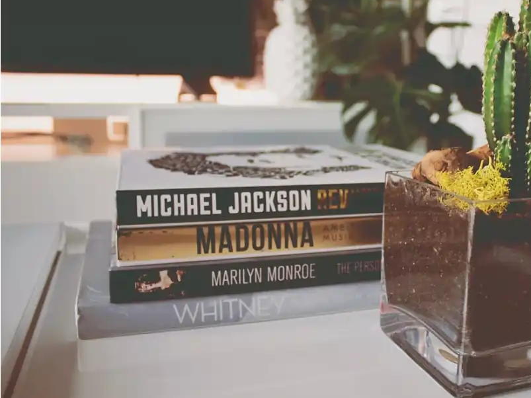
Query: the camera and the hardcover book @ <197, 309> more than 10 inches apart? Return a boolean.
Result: True
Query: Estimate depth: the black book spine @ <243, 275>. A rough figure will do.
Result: ~27 inches
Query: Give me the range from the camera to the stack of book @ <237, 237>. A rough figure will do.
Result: ~27 inches
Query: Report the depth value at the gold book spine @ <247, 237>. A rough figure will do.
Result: ~27 inches
